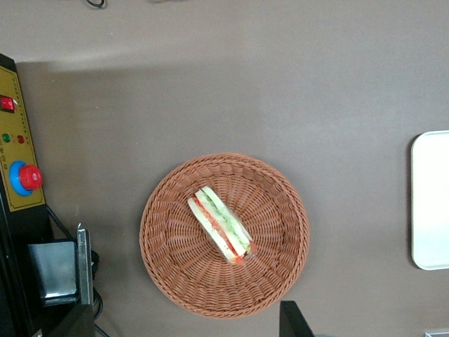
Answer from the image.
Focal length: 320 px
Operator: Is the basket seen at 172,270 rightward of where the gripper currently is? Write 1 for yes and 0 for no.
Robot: 0
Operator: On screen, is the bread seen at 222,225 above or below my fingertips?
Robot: In the picture, the bread seen at 222,225 is above the fingertips.
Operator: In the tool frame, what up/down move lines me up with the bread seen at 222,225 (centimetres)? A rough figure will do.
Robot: For the arm to point straight at the bread seen at 222,225, its up/down shift in gripper coordinates is 4 centimetres down.
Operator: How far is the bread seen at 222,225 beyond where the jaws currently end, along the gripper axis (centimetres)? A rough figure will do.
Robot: 34 centimetres in the pointing direction.
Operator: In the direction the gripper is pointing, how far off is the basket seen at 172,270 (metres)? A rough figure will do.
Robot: 0.40 metres in the pointing direction.
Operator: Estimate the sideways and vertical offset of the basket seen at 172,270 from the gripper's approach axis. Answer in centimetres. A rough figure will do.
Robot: It's 9 centimetres to the left and 15 centimetres down.
